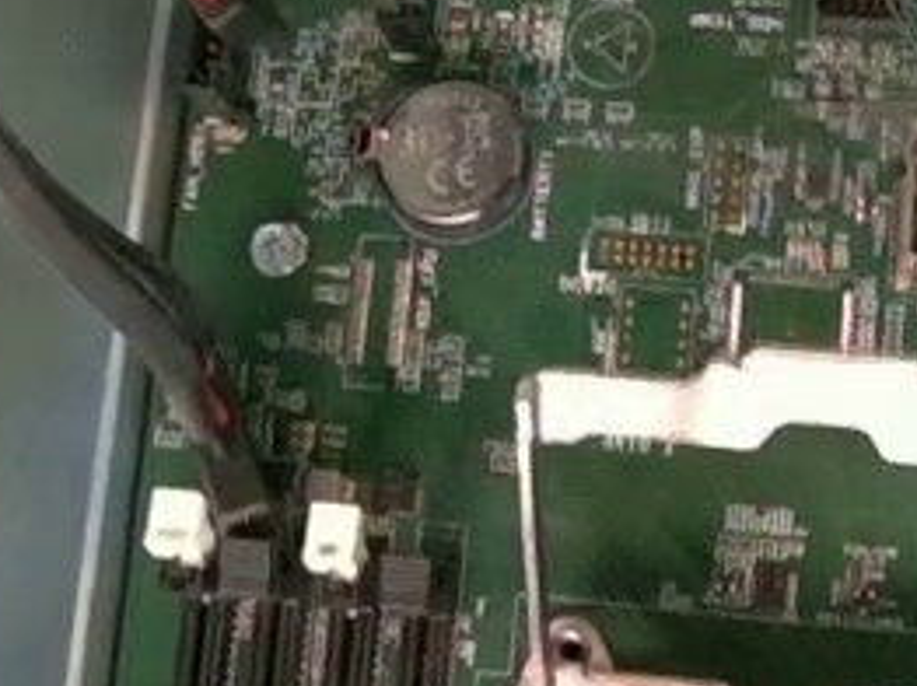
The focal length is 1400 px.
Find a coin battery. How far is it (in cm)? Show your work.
Location: (453, 148)
Opposite edges: (413, 89), (497, 226)
Size in the image = √((497 − 413)² + (226 − 89)²) = 161 px
Physical size ≈ 2.2 cm
Distance from the camera = focal length × physical size ÷ size in the image = 1400 × 2.2 ÷ 161 = 19.1 cm
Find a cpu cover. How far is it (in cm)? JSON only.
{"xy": [831, 404], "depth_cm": 13.4}
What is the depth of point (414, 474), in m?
0.191
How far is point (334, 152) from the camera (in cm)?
19.8
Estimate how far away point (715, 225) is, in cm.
19.3
